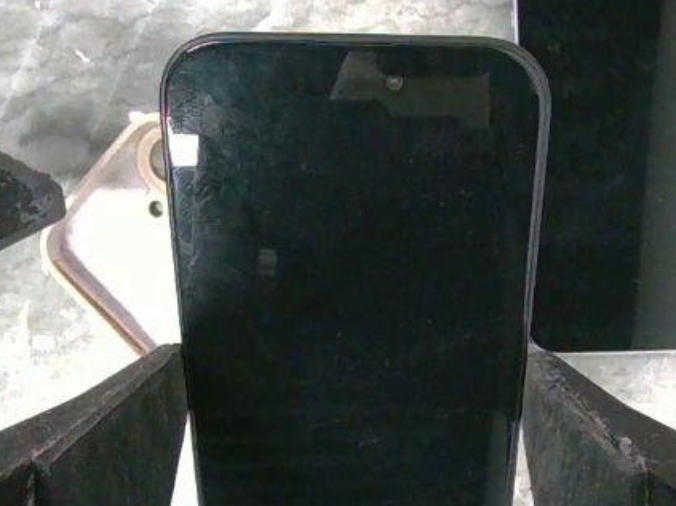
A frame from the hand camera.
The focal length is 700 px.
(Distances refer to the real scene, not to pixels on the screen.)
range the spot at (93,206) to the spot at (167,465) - 6 inches
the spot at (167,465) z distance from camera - 5 inches
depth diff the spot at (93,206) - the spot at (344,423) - 5 inches
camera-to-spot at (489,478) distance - 6 inches
